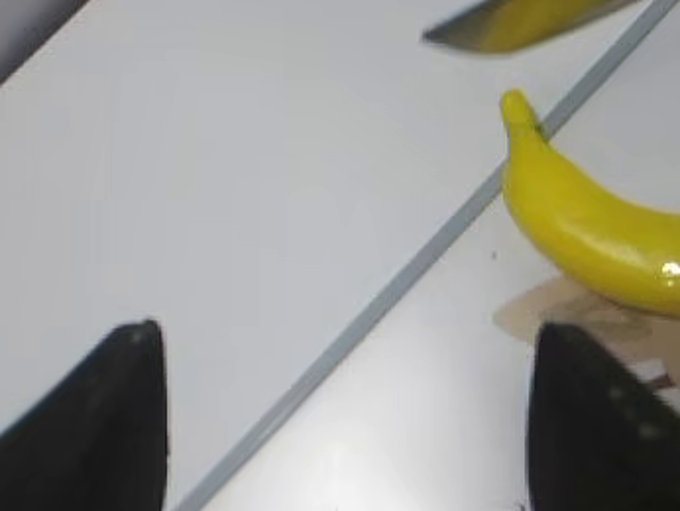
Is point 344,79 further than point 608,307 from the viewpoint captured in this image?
Yes

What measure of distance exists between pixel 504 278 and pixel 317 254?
7.8 cm

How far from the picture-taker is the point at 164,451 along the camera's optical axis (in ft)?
0.399

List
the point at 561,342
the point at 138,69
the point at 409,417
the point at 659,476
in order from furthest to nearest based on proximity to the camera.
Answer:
the point at 138,69 > the point at 409,417 > the point at 561,342 > the point at 659,476

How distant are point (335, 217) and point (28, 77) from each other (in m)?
0.170

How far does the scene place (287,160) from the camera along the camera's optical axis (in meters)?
0.416

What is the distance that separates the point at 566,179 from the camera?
14.01 inches

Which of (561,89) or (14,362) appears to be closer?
(561,89)

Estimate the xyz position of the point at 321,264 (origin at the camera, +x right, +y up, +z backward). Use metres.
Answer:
(-0.008, -0.004, -0.402)

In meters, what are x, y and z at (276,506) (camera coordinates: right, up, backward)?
(-0.024, -0.094, -0.380)

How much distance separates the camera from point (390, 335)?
1.260 feet

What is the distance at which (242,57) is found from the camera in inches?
17.02

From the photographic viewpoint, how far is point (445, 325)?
14.95 inches

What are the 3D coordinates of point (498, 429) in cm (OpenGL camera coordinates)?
(5.8, -6.3, -36.7)

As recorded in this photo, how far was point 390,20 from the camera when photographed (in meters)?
0.420

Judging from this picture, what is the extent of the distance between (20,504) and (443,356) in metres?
0.304

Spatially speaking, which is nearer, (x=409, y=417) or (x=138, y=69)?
(x=409, y=417)

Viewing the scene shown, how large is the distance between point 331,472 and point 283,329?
5.9 centimetres

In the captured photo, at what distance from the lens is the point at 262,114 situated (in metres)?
0.424

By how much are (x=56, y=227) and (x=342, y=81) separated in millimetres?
144

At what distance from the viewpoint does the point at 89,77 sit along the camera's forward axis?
0.448 m

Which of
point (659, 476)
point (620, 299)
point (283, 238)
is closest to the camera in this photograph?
point (659, 476)

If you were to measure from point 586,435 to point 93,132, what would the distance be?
0.376 meters
